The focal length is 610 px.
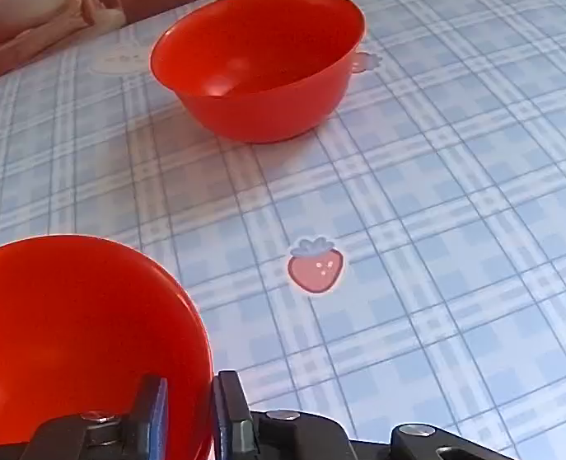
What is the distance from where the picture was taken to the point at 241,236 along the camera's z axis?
0.950ft

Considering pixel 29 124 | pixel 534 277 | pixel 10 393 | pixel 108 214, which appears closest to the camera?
pixel 10 393

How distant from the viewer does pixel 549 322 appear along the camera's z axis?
227 mm

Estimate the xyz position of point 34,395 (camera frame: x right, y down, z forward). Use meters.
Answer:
(-0.085, 0.058, 0.195)

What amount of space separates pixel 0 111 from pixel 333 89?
275 millimetres

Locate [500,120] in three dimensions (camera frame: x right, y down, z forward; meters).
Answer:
(0.117, -0.057, 0.311)

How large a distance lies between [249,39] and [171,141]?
0.08 m

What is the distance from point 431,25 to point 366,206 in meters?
0.17

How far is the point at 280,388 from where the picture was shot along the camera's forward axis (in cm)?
23.1

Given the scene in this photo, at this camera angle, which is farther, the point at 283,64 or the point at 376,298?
the point at 283,64

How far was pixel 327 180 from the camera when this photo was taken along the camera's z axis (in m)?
0.30

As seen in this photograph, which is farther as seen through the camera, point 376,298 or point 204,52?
point 204,52

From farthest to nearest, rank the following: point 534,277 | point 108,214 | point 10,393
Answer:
point 108,214, point 534,277, point 10,393

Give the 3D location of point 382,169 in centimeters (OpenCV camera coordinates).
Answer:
(5.0, -3.0, 30.3)

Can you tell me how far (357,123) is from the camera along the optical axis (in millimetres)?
331

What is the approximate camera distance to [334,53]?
13.49 inches

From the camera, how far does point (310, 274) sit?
0.873 feet

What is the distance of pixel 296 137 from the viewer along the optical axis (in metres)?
0.33

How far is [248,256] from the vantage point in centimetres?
28.0

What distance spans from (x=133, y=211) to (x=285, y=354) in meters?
0.12

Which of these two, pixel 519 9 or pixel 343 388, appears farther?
pixel 519 9

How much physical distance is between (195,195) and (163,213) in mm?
19

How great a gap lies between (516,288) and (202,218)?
0.502 feet
